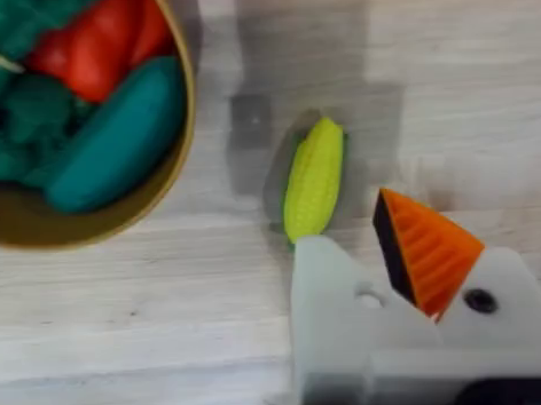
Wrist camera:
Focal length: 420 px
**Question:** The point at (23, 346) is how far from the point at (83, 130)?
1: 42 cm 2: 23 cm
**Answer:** 2

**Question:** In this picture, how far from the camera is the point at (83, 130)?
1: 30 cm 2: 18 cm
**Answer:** 2

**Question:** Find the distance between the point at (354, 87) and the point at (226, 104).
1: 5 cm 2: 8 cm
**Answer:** 2

